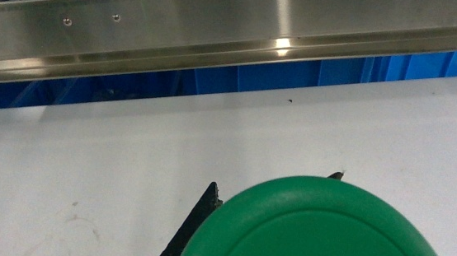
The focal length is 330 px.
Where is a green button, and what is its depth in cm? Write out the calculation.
Location: (316, 253)
Edges: (188, 242), (427, 242)
Size in the image = 427 − 188 = 239 px
Actual size ≈ 5.6 cm
Distance = focal length × actual size / size in the image = 330 × 5.6 / 239 = 7.7 cm
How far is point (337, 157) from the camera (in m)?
0.40
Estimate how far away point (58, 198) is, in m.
0.39
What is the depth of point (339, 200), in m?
0.08
